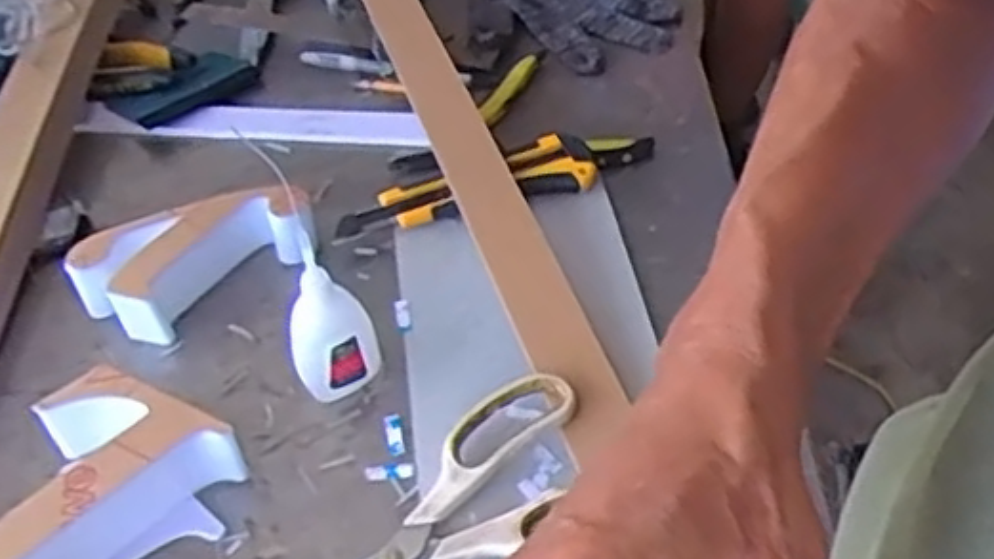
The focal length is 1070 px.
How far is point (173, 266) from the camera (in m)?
0.621
